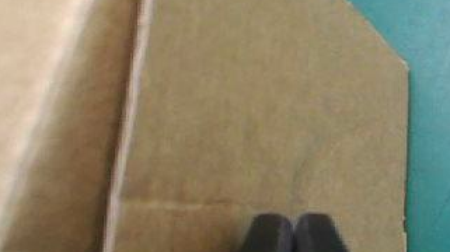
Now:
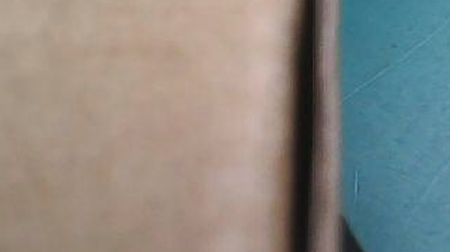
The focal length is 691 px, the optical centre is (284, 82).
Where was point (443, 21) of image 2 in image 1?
out of view
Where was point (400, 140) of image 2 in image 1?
[410, 22]
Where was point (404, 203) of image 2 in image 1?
[427, 78]
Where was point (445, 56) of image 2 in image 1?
out of view
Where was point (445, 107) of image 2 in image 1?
out of view
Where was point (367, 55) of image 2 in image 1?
out of view
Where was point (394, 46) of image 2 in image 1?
out of view
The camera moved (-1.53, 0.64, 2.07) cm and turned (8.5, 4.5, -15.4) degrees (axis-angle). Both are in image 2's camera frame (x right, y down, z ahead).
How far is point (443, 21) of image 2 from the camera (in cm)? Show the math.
Match in image 1: out of view, so can't triangulate
Estimated depth ≈ 26.8 cm
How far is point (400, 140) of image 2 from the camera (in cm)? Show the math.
Match in image 1: (410, 22)
Lens distortion: small
Corrected for the turn = (410, 22) rotated by (-8.5, -4.5, 15.4) degrees = (353, 152)
Disparity in x = 353 - 400 = -47 px
Pixels from centre = 353 - 284 = 69 px
Depth = (focal length * move right - pixels from centre * move ahead) / disparity = (691 * (-1.53) - 69 * 2.07) / (-47) = (-1057.23 - 142.83) / (-47) = -1200.06 / (-47) = 25.5 cm
